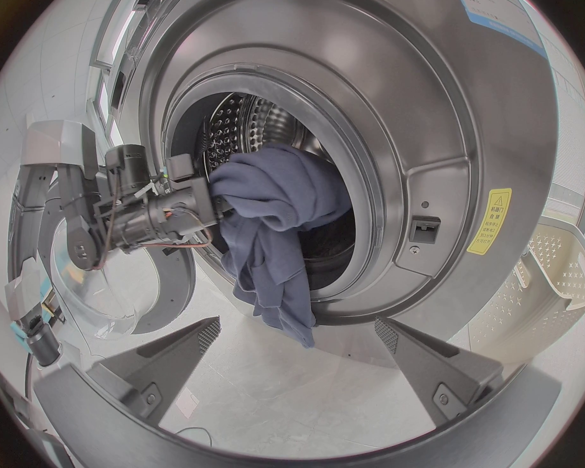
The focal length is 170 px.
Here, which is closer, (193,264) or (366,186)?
(366,186)

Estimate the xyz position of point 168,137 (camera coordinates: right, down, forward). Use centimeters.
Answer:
(-16.8, -13.1, 17.1)

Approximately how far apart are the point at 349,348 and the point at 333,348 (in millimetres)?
68

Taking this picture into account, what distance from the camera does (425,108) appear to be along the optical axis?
0.200 feet

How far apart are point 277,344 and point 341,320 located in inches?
13.91

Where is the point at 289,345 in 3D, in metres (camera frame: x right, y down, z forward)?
(-0.011, 0.366, 0.480)

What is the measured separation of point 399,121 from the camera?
75 millimetres

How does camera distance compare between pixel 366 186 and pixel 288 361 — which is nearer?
pixel 366 186

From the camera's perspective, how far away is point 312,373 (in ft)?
1.271

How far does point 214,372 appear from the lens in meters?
0.440

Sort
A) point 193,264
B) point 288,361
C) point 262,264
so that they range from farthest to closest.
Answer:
point 288,361 > point 193,264 > point 262,264

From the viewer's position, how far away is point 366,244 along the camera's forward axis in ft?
0.455

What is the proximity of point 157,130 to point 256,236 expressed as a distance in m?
0.217

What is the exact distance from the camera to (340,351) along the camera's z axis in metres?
0.368

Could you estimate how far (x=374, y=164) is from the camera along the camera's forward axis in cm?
9.9

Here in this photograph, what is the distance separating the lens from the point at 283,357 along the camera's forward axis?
0.449 metres

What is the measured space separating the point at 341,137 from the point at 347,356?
505mm

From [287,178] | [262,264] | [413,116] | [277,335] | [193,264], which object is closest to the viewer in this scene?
[413,116]

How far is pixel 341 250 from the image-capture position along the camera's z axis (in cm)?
26.8

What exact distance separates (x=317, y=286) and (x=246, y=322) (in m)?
0.493

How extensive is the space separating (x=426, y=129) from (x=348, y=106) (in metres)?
0.049

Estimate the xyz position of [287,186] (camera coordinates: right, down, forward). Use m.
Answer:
(-0.005, -0.041, 0.142)

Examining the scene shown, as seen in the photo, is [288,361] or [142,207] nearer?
[142,207]
